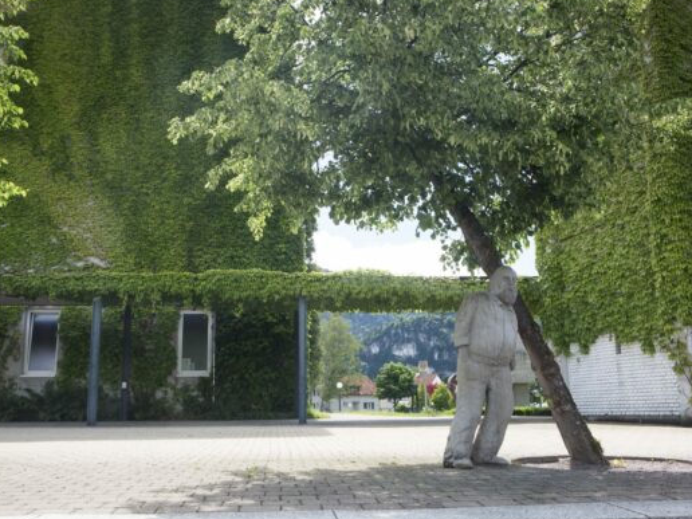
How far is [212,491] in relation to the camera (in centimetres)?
550

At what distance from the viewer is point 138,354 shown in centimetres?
2232

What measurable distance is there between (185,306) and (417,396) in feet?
141

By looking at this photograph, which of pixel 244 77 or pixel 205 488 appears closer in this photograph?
pixel 205 488

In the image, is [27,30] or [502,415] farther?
[27,30]

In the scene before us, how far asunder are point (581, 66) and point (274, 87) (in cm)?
323

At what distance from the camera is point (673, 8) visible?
17.7 m

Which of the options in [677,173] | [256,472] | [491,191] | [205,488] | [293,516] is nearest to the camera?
[293,516]

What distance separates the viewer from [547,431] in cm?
1479

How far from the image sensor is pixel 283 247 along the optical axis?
23.6 meters

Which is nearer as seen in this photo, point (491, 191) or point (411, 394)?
point (491, 191)

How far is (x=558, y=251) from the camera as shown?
73.2 ft

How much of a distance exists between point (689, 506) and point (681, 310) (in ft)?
44.0

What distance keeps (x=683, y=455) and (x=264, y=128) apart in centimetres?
653

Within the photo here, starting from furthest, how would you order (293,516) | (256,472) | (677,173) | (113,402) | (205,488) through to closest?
(113,402) → (677,173) → (256,472) → (205,488) → (293,516)

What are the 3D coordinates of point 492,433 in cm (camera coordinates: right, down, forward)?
(154, 183, 729)

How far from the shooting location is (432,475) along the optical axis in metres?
6.38

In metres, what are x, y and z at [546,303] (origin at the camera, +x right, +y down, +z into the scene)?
(6.44, 1.42, 22.36)

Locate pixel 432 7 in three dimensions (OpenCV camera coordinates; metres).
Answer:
(0.83, -2.42, 6.66)

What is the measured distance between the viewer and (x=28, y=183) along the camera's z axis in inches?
947

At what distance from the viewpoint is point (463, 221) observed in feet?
27.2

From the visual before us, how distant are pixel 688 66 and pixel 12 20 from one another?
2233 cm

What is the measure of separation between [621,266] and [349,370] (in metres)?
51.3
